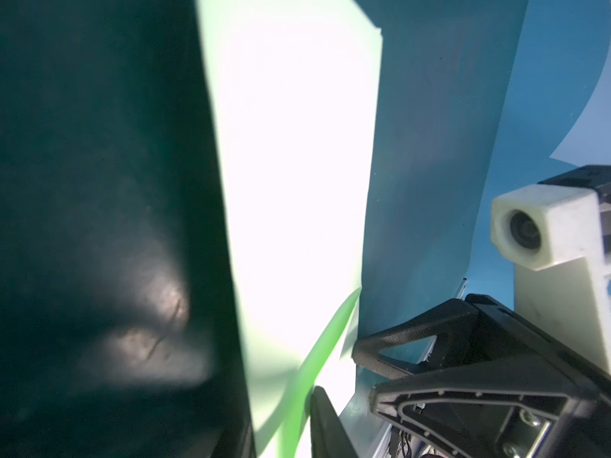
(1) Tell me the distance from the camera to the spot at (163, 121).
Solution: 2.0 inches
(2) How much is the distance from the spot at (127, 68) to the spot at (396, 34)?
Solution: 4.5 inches
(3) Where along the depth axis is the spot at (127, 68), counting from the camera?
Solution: 1.8 inches
